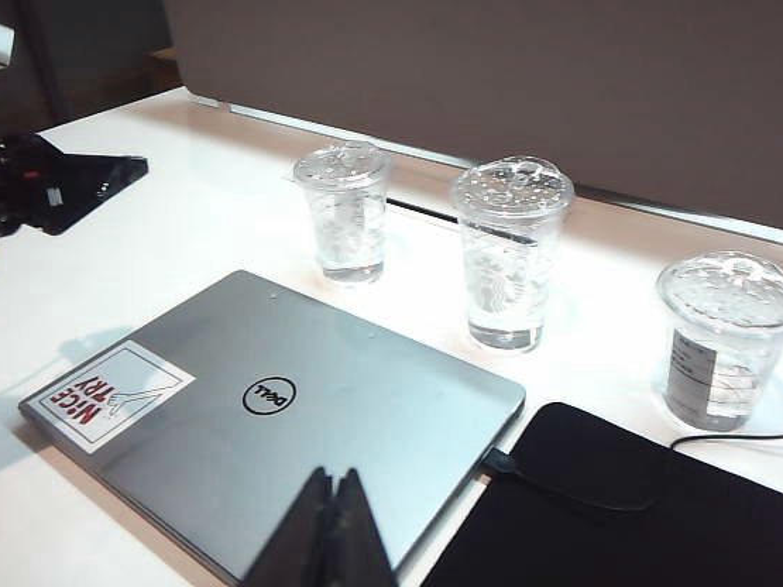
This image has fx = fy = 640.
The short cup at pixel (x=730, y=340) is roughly 8.7 centimeters across.
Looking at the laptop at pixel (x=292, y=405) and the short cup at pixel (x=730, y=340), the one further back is the laptop.
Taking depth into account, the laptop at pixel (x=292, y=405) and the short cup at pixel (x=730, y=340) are 30.4 centimeters apart.
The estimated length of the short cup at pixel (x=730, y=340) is 12.3 centimeters.
